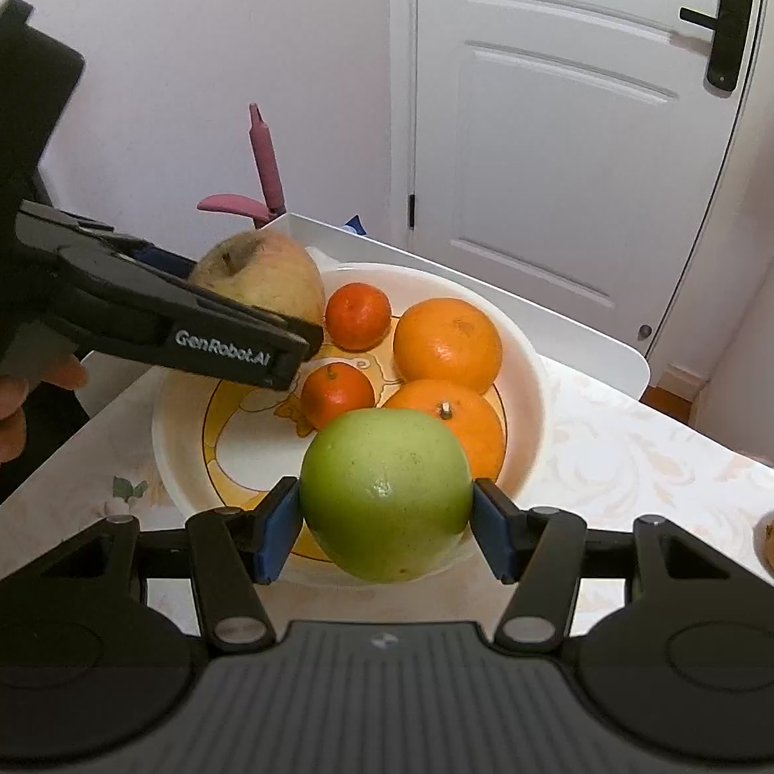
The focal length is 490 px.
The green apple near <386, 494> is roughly 5 cm across.
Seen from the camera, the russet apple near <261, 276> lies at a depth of 21 cm.
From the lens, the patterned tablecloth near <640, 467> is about 24 cm away.
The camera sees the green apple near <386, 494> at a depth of 12 cm.
